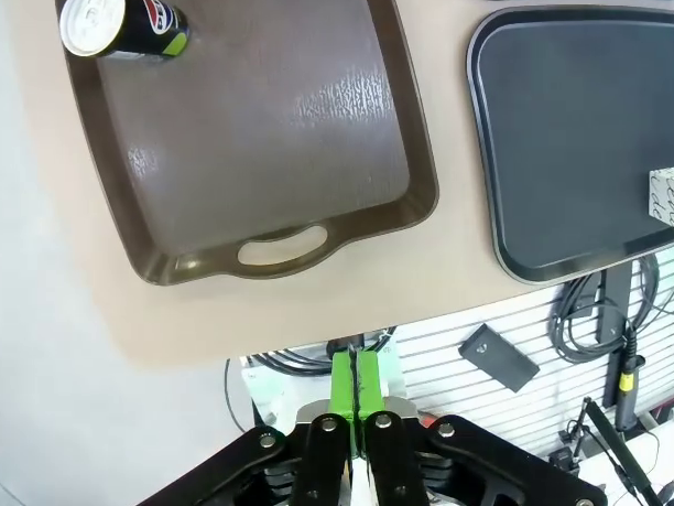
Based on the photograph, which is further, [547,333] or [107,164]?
[547,333]

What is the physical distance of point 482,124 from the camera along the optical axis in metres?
0.329

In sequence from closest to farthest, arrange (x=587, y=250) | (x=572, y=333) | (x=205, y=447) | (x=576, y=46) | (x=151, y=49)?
(x=151, y=49), (x=576, y=46), (x=587, y=250), (x=572, y=333), (x=205, y=447)

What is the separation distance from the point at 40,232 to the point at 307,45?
4.524 feet

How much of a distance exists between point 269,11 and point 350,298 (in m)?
0.277

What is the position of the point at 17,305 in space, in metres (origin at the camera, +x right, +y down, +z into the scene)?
(-1.353, 0.219, 1.296)

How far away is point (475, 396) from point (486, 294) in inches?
12.68

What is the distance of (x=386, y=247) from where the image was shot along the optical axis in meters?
0.376

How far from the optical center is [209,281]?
38.5 cm

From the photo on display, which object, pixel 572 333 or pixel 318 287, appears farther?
pixel 572 333

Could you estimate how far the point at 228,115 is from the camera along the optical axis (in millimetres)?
323

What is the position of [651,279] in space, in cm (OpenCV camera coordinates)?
(56.7, 4.6, 56.3)

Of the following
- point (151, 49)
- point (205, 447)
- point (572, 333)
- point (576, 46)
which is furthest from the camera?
point (205, 447)

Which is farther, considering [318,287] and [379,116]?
[318,287]

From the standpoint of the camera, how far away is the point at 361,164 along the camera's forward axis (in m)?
0.341

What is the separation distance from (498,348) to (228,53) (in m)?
0.553

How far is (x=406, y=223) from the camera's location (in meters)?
0.343

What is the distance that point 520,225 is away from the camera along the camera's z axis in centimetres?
36.5

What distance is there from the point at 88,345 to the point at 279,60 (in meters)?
1.521

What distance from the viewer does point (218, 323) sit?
40.3 centimetres

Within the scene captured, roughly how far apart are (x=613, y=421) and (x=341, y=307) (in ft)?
2.449

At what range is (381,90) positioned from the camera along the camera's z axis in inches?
12.47

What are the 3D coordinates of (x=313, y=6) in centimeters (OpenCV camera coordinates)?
(-2.0, -20.5, 28.8)
